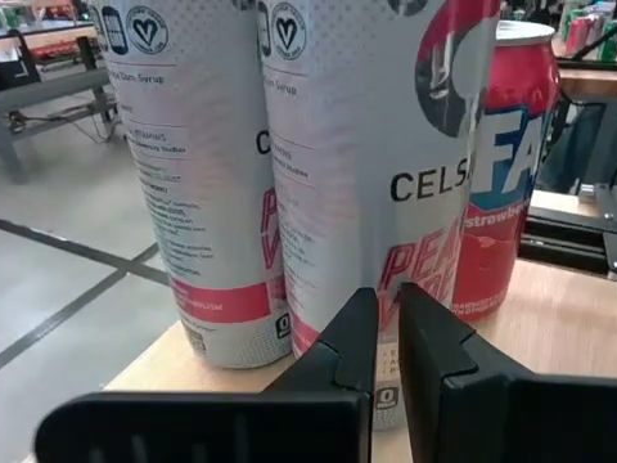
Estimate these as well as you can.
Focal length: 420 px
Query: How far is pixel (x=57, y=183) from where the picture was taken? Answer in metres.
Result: Somewhere near 2.759 metres.
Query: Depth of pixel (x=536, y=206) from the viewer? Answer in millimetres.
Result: Maybe 550 millimetres.
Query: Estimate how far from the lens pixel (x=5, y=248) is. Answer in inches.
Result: 84.3 inches.
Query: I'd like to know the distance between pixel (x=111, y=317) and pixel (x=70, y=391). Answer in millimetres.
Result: It comes to 337 millimetres.
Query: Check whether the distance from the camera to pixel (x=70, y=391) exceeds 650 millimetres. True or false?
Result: True.
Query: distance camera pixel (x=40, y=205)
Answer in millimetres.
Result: Roughly 2528 millimetres.
